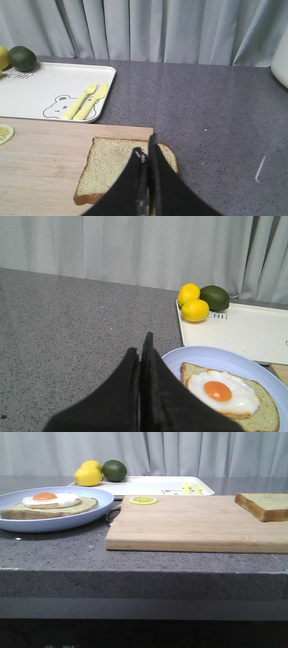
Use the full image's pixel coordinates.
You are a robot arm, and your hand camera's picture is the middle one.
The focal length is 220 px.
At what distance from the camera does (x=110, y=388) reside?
77 millimetres

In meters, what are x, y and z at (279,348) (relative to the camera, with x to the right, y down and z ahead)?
(0.308, 0.079, 0.507)

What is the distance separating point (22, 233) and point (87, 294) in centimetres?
28.9

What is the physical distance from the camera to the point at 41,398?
327 mm

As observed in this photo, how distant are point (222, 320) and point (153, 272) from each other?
27.2 cm

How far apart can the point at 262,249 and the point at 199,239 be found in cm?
18.8

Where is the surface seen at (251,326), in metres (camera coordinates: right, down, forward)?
(0.283, 0.032, 0.586)

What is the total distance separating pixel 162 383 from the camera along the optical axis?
3.23 inches

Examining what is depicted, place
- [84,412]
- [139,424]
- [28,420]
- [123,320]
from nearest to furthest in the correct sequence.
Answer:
[84,412] → [139,424] → [28,420] → [123,320]

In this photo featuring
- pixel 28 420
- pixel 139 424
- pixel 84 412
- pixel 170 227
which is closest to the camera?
pixel 84 412

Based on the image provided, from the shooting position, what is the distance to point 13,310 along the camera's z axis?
1.735 feet

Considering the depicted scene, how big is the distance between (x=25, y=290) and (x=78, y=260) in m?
0.18

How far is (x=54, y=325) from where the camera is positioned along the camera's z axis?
0.49m

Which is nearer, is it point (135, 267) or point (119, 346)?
point (119, 346)

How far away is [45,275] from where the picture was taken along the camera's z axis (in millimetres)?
737

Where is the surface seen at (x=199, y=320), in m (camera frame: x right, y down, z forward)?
(0.140, 0.016, 0.554)

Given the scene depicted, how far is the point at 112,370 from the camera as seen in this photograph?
393 millimetres

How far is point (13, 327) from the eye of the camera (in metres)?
0.47

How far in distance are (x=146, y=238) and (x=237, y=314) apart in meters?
0.35

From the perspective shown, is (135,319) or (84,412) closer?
(84,412)

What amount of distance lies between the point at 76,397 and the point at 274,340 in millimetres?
464

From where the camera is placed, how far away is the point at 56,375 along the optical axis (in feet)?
1.21

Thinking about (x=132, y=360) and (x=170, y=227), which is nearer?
(x=132, y=360)
